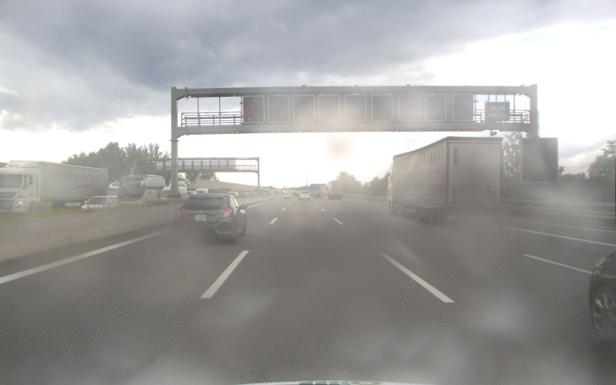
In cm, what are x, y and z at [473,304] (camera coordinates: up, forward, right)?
(-156, 731, 226)

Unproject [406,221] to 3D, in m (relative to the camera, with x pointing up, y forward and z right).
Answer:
(-1.68, 28.83, 5.20)

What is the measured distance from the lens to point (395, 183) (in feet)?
120

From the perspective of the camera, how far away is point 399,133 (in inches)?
1429

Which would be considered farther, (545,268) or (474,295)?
(545,268)

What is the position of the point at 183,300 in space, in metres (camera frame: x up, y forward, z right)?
(-1.51, 7.40, -1.85)

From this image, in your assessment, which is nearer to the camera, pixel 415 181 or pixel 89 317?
pixel 89 317

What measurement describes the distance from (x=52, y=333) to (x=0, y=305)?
6.57 feet

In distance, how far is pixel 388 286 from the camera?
856cm

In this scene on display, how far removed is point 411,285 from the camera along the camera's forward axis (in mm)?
8813

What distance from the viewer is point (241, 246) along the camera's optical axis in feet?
47.7

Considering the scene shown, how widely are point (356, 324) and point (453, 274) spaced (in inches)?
168

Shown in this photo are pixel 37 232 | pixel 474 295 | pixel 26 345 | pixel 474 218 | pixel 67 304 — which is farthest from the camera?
pixel 474 218

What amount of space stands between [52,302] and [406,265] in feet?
23.0

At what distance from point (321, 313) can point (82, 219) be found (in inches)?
428

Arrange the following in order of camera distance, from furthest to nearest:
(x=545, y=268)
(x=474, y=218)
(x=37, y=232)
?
1. (x=474, y=218)
2. (x=37, y=232)
3. (x=545, y=268)

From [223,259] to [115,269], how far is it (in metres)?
3.24

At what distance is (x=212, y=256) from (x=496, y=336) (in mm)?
8056

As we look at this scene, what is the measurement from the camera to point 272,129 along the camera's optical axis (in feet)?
118

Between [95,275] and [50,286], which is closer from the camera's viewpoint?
[50,286]

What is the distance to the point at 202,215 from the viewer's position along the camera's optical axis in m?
12.9

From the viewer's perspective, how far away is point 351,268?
34.6 feet

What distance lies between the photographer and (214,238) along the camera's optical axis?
42.7 ft
